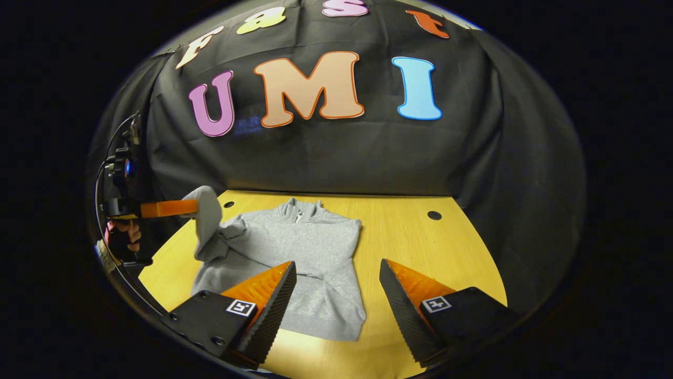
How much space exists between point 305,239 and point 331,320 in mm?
244

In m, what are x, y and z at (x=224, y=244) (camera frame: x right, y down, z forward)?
(-0.318, 0.162, 0.378)

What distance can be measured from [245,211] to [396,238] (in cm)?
54.3

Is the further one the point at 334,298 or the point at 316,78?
the point at 316,78

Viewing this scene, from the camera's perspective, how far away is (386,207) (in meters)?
0.58

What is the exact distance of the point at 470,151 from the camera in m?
0.54

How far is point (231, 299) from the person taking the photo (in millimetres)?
64

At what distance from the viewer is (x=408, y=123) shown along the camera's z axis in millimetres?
524

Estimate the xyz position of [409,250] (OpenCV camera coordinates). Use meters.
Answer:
(0.190, 0.169, 0.394)

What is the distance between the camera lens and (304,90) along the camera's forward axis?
47.7 cm

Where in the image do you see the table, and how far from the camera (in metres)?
[420, 237], 0.433 metres

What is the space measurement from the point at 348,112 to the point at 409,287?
583 millimetres

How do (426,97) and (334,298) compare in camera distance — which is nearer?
(334,298)

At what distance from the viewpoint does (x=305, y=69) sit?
427 mm

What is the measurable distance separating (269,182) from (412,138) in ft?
1.98

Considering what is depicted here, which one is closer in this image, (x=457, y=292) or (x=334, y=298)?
(x=457, y=292)

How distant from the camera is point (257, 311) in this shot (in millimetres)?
64

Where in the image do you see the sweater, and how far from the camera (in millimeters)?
(305,252), 379 millimeters

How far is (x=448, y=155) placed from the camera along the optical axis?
0.56 m
